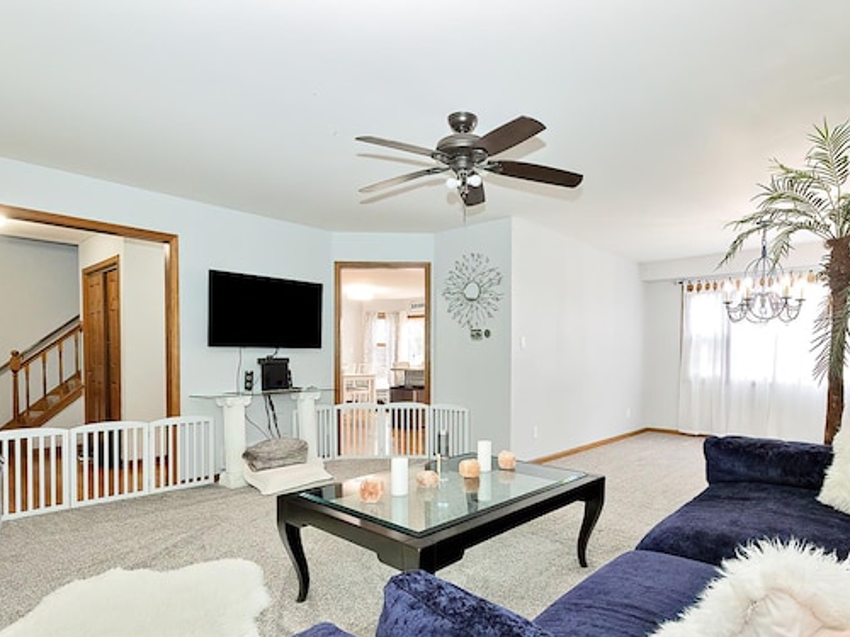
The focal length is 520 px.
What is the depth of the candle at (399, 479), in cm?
243.2
